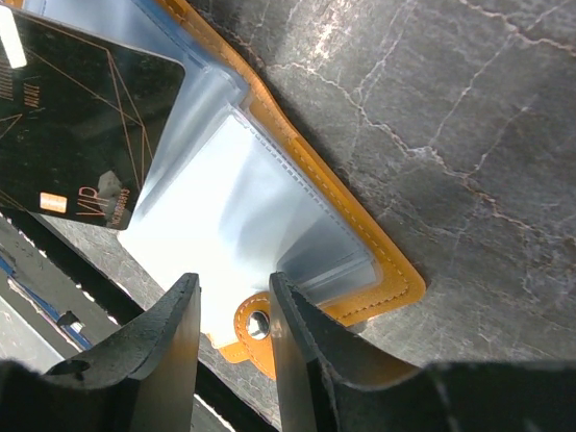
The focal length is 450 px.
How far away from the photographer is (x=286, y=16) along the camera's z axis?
0.11 metres

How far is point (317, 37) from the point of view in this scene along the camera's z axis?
0.11 m

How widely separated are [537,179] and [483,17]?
0.04 metres

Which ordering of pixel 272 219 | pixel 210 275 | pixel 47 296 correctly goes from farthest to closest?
1. pixel 47 296
2. pixel 210 275
3. pixel 272 219

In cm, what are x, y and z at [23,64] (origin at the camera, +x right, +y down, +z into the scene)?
(-6.4, -3.7, 10.3)

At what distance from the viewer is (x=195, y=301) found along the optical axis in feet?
0.40

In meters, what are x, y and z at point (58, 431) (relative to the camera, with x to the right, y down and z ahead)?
(-0.021, 0.020, 0.039)

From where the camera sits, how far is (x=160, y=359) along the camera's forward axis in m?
0.07

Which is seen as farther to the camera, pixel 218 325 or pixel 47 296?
pixel 47 296

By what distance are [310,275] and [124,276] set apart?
0.12 meters

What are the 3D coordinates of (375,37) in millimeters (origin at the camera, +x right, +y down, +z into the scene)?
(19, -40, 104)

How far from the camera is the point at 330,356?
0.08m

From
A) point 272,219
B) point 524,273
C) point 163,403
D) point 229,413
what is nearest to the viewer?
point 163,403

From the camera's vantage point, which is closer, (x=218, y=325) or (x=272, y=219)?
(x=272, y=219)

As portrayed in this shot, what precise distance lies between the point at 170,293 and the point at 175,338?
0.107ft

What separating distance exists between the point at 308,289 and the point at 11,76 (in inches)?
4.03

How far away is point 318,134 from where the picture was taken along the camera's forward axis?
124 millimetres

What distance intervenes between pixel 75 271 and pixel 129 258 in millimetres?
70

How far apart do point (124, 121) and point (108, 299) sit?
162mm

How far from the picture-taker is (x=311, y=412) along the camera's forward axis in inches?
2.61

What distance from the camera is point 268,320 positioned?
0.500 feet

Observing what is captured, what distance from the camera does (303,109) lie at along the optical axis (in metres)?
0.12

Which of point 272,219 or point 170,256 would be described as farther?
point 170,256
